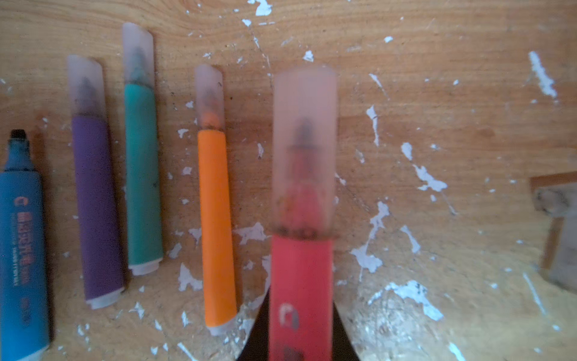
How long is the purple pen from one end to the other? Answer in millimeters.
Answer:
134 mm
How much distance separates the camera from the purple pen? Answer in millimeters.
Answer:
112 mm
